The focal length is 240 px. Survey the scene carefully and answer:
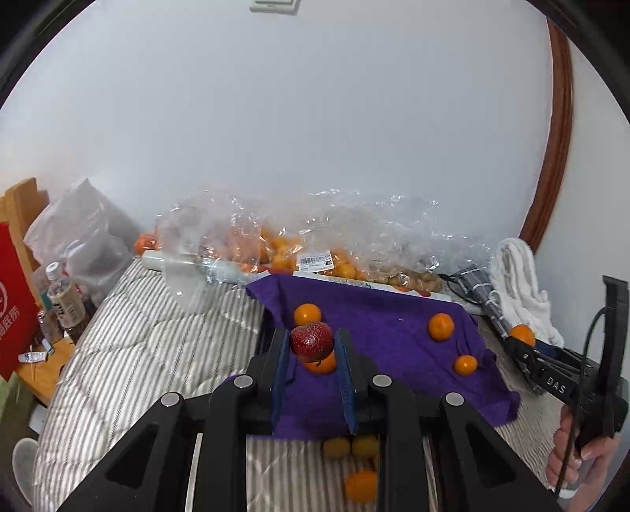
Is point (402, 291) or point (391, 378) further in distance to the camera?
point (402, 291)

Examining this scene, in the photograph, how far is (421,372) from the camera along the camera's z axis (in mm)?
273

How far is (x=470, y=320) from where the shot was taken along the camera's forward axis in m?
0.336

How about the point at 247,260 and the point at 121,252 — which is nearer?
the point at 247,260

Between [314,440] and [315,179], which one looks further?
[315,179]

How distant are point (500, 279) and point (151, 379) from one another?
0.624m

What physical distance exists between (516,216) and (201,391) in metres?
0.810

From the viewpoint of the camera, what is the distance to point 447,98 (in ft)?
1.107

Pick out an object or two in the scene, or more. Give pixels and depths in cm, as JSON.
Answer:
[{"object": "purple terry towel", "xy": [377, 327], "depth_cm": 33.3}]

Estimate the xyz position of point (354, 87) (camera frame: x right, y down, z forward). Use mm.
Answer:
(77, -331, 334)

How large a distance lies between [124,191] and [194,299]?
34.1cm

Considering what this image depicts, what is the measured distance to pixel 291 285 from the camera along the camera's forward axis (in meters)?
0.330

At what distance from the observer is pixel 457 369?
270 mm

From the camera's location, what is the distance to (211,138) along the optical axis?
365mm

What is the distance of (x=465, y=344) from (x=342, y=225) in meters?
0.291

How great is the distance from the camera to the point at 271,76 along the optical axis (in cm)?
31.4

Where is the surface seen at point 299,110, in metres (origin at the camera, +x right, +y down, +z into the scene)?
(-0.020, -0.286, 0.354)

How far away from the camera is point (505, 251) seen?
1.331 ft
